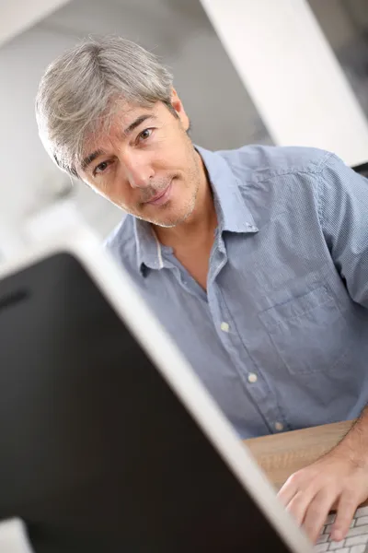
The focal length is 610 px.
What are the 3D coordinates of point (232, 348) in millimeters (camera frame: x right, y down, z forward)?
(102, 152, 1297)

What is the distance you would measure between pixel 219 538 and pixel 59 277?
244mm

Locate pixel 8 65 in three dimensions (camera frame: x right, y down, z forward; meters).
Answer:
(-0.84, -1.01, 2.95)

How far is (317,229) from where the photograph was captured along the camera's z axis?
1190mm

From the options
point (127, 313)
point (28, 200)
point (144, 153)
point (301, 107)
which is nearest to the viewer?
point (127, 313)

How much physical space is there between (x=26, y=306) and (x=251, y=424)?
1.03 m

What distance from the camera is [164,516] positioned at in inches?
19.3

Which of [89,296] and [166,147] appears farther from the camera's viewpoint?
[166,147]

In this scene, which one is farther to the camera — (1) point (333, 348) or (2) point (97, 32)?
(2) point (97, 32)

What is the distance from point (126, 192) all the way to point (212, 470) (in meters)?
0.90

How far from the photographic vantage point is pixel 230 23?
101 inches

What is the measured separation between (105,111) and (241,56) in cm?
155

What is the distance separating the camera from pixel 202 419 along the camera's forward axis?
1.42 ft

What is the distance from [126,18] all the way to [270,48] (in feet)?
2.20

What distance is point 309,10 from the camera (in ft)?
8.16

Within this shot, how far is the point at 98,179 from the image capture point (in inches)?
51.4

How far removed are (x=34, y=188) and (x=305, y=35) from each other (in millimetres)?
1467

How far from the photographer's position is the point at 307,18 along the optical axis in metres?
2.49

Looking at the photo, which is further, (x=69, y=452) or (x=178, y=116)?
(x=178, y=116)

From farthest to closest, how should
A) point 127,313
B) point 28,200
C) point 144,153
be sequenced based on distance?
point 28,200
point 144,153
point 127,313

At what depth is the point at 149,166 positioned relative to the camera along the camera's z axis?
1240 mm

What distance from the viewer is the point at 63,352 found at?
44 cm

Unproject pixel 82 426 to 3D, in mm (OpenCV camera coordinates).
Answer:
(-78, 114, 470)
